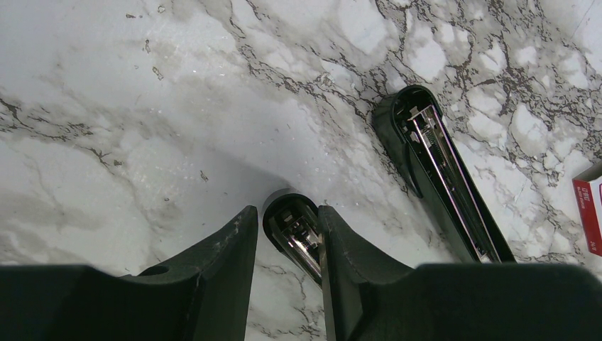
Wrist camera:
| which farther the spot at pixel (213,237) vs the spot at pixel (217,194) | the spot at pixel (217,194) |
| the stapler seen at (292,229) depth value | 15.5 centimetres |
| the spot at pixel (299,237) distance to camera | 15.6 centimetres |
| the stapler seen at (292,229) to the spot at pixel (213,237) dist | 6.0 centimetres |
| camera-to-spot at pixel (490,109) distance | 19.1 centimetres |
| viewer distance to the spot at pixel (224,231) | 10.6 centimetres |
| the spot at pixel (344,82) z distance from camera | 16.6 centimetres |
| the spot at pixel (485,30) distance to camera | 17.9 centimetres |
